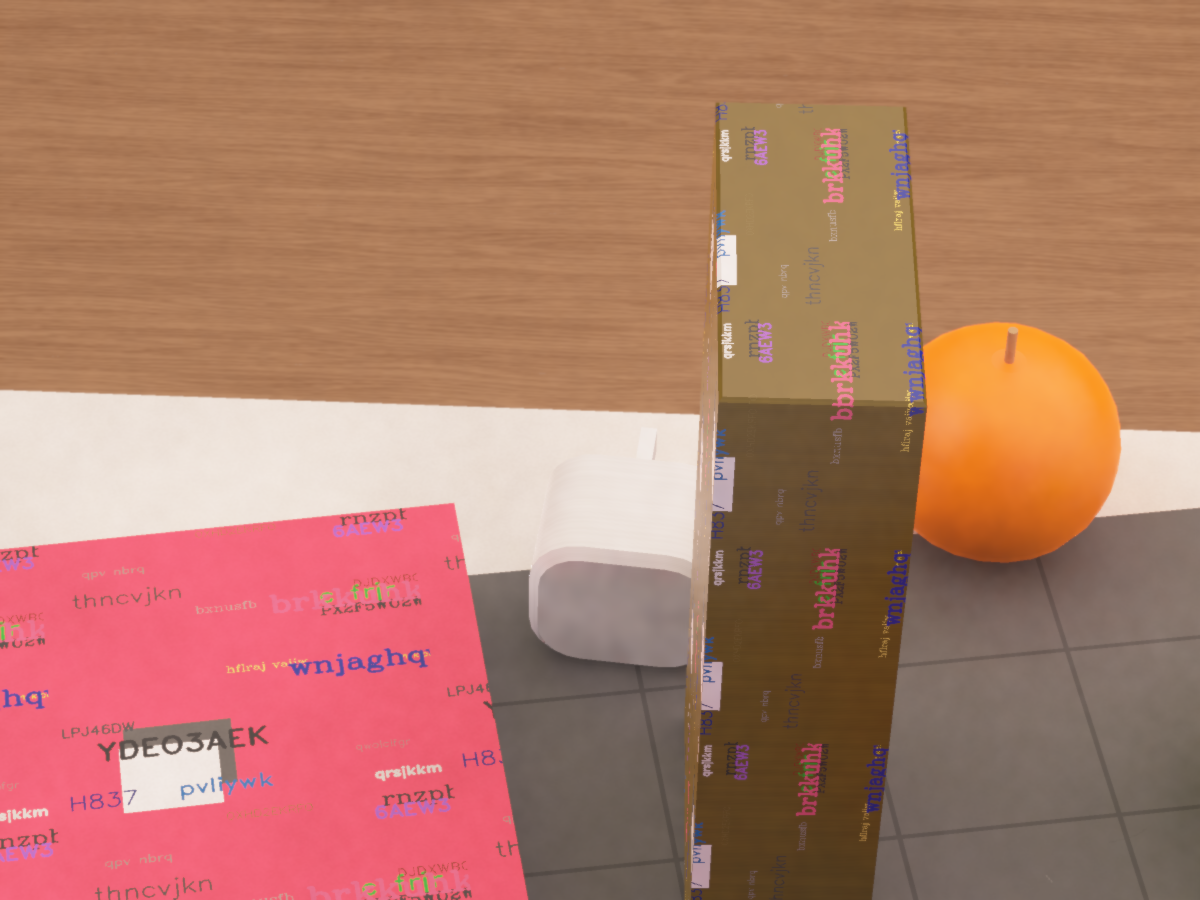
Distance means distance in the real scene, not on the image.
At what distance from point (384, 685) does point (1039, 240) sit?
1.526m

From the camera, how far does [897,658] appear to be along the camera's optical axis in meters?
0.722

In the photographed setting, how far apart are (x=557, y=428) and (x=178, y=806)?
181 mm

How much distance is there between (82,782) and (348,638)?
7.4 cm

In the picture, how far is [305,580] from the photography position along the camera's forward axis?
860mm

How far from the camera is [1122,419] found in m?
2.196

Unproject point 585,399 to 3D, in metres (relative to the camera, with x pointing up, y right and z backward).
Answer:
(0.031, -0.009, -2.200)

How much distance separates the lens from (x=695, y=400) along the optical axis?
7.222 ft

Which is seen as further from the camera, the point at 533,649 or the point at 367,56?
the point at 367,56

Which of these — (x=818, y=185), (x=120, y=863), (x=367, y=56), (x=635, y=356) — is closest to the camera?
(x=818, y=185)

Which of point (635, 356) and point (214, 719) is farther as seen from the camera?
point (635, 356)

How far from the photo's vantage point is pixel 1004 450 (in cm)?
87.1

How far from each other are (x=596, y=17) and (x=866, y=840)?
1.753 meters

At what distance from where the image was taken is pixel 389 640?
847mm

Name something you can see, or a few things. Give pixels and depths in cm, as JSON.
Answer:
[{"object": "box", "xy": [801, 499], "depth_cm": 69.1}]

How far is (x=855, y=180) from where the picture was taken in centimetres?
71.9

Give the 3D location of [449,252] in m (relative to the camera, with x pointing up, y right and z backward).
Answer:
(0.127, -0.097, -2.295)

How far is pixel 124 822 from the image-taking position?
80.6cm
